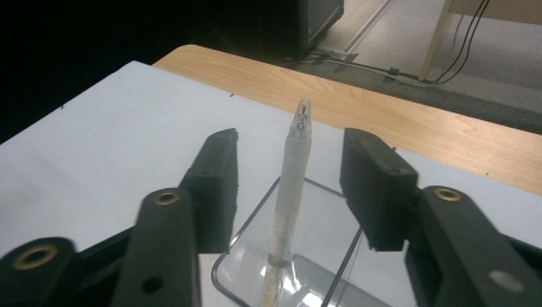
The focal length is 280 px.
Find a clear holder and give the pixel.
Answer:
[331, 282]

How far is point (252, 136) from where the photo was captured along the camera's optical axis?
301 millimetres

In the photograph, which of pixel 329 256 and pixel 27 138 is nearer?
pixel 329 256

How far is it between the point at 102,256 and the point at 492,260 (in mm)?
82

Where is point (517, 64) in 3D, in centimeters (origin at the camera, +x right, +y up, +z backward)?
(125.8, 45.3, -141.0)

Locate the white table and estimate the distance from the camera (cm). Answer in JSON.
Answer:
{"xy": [95, 140], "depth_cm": 32.4}

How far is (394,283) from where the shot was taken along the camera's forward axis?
0.192 meters

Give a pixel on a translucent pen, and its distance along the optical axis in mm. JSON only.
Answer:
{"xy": [293, 192], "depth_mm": 128}

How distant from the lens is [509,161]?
0.885 ft

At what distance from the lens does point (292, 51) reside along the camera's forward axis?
1.450m

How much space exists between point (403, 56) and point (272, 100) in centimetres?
148.0

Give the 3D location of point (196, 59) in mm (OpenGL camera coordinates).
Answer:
(-122, 154, -456)

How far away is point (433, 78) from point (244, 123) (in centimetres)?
142.5

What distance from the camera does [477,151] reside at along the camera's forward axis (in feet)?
0.922

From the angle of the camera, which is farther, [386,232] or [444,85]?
[444,85]

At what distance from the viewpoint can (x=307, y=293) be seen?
192mm

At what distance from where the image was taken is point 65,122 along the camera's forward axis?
1.158ft

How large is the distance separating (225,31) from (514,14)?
1.164 m

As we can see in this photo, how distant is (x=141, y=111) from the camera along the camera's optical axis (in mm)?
349

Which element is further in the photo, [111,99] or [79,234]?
[111,99]
